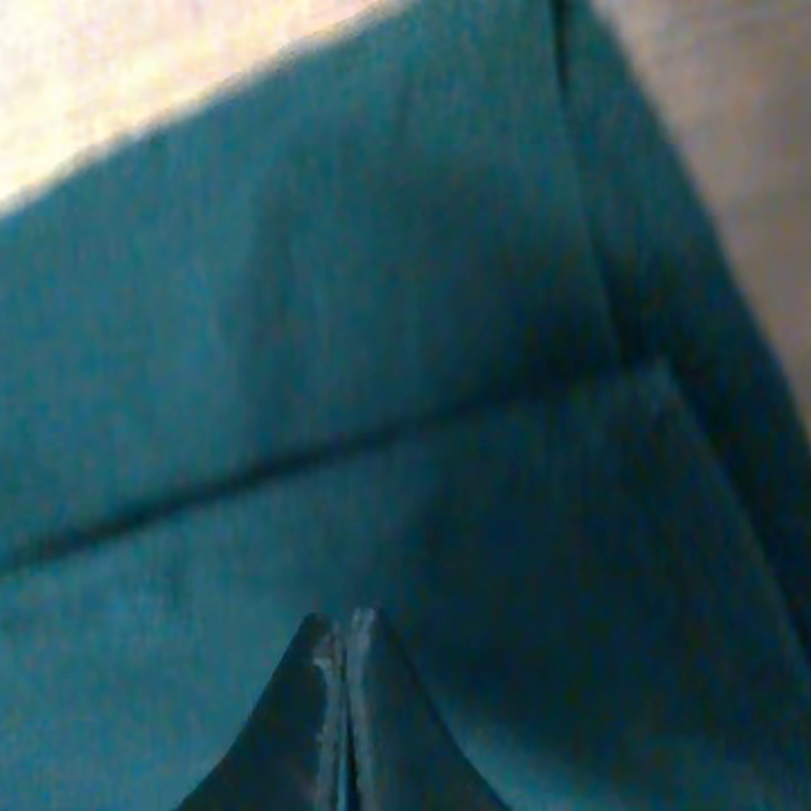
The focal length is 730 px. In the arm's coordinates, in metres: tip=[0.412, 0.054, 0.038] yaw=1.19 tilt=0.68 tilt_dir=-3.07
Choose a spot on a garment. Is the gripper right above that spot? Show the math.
Garment: at (341, 368)
Where the gripper would land: (405, 636)
Error right in the picture ≈ -0.015 m
Error up in the picture ≈ 0.050 m
Picture right, in the arm's axes = (cos(yaw), sin(yaw)) = (cos(1.19), sin(1.19)) = (0.372, 0.928)
Picture up, in the arm's axes = (-sin(yaw), cos(yaw)) = (-0.928, 0.372)
Move = error right · picture right + error up · picture up = -0.015 · (0.372, 0.928) + 0.050 · (-0.928, 0.372) = (-0.052, 0.005) m
Goal = tip + move = (0.412, 0.054) + (-0.052, 0.005) = (0.360, 0.059) m
Length of the move = √((-0.052)² + 0.005²) = 0.052 m
Lined up (within 0.02 m)? 0.052 ≥ 0.02, so no
